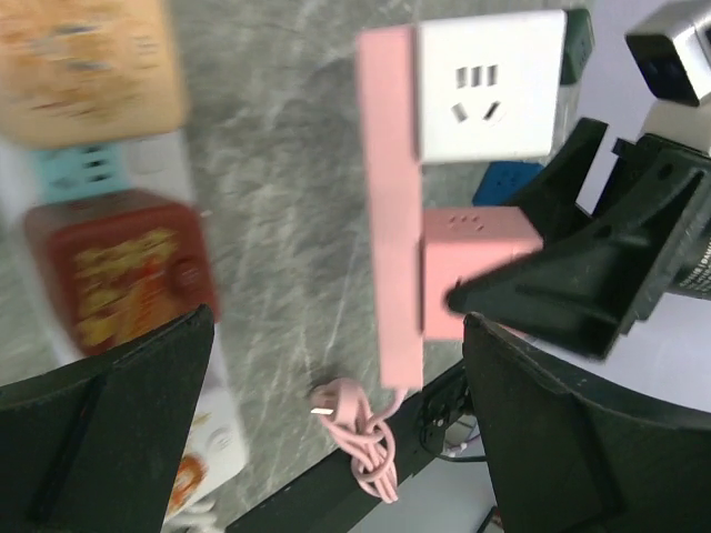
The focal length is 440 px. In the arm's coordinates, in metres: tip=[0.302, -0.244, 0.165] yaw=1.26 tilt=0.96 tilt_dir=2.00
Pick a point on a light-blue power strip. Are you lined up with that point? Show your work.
Light-blue power strip: pixel (74, 172)
Going straight down, the gripper lands at: (154, 245)
Error right in the image: about -0.042 m
Error up in the image: about 0.046 m
Image right, in the arm's axes = (cos(yaw), sin(yaw)) = (cos(1.26), sin(1.26)) = (0.306, 0.952)
Image up, in the arm's axes = (-sin(yaw), cos(yaw)) = (-0.952, 0.306)
Move = error right * image right + error up * image up = -0.042 * (0.306, 0.952) + 0.046 * (-0.952, 0.306) = (-0.057, -0.026) m
Target = tip + move = (0.302, -0.244) + (-0.057, -0.026) = (0.245, -0.270) m
Distance to move = sqrt((-0.057)^2 + (-0.026)^2) = 0.063 m
Lined up (within 0.02 m)? 0.063 >= 0.02, so no
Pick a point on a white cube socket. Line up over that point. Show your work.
White cube socket: pixel (487, 67)
Going straight down, the gripper lands at: (154, 245)
Error right in the image: about 0.083 m
Error up in the image: about 0.090 m
Image right, in the arm's axes = (cos(yaw), sin(yaw)) = (cos(1.26), sin(1.26)) = (0.306, 0.952)
Image up, in the arm's axes = (-sin(yaw), cos(yaw)) = (-0.952, 0.306)
Move = error right * image right + error up * image up = 0.083 * (0.306, 0.952) + 0.090 * (-0.952, 0.306) = (-0.060, 0.107) m
Target = tip + move = (0.302, -0.244) + (-0.060, 0.107) = (0.242, -0.137) m
Distance to move = sqrt((-0.060)^2 + 0.107^2) = 0.123 m
Already lined up (within 0.02 m)? 0.123 >= 0.02, so no
